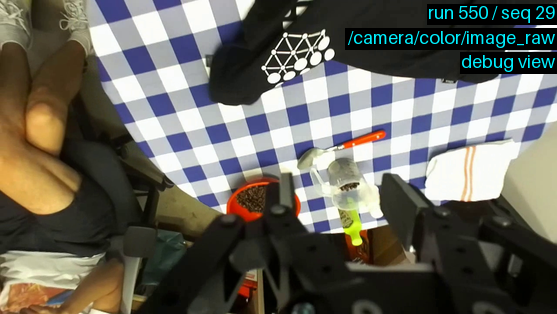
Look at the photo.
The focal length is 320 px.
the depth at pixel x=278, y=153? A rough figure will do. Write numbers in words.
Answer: Twenty-six inches.
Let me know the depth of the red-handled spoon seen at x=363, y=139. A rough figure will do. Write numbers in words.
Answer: Twenty-five inches.
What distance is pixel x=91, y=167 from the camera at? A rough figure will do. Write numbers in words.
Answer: Thirty-seven inches.
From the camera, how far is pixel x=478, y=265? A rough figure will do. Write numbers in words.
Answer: Four inches.
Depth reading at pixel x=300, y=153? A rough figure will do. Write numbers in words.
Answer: Twenty-six inches.
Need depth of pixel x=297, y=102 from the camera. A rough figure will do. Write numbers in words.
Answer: Twenty-three inches.
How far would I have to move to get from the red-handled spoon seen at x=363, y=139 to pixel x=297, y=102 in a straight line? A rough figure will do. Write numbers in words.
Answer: Six inches.
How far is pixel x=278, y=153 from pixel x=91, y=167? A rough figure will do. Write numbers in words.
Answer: Twenty-four inches.
